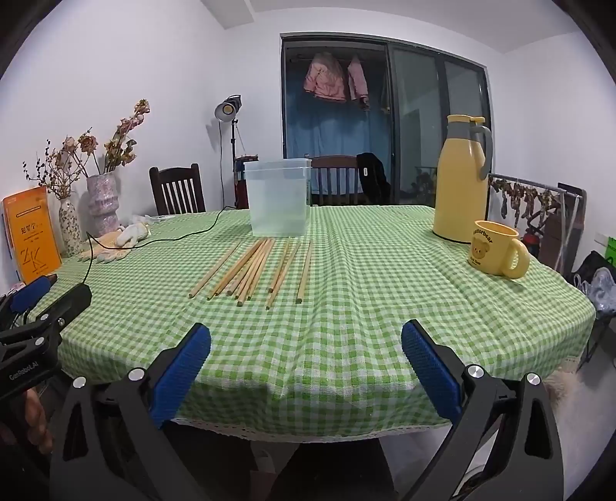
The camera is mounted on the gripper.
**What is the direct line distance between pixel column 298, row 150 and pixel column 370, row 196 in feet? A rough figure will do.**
7 ft

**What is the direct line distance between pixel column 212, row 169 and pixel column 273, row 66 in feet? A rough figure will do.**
4 ft

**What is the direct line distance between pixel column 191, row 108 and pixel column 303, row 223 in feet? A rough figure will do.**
5 ft

